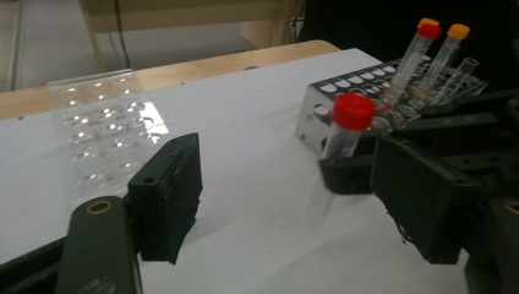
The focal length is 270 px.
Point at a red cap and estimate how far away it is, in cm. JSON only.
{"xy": [354, 107], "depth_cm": 13.1}
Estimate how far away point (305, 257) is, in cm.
22.6
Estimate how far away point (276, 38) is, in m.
1.886
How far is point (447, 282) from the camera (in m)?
0.224
